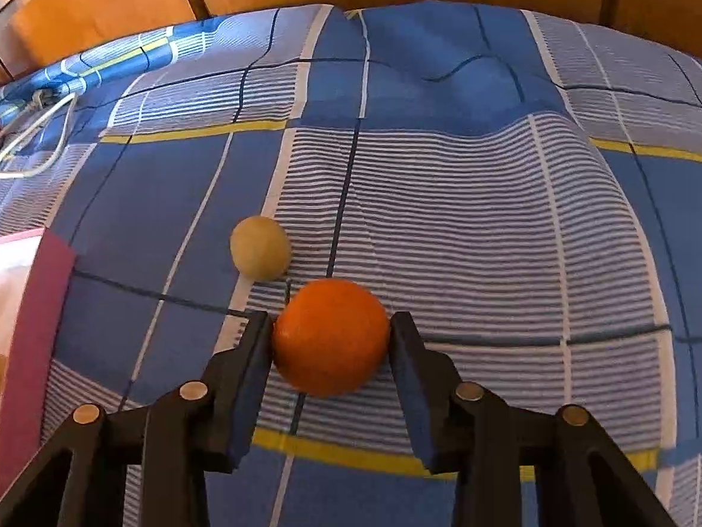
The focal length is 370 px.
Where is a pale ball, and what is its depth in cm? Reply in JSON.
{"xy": [259, 248], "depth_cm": 14.3}
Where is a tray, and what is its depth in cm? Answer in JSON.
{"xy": [40, 284], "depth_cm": 14.8}
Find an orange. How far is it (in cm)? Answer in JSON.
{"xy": [331, 336], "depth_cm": 9.9}
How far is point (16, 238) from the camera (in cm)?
16.5
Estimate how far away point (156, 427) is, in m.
0.06
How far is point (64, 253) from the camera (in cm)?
17.3
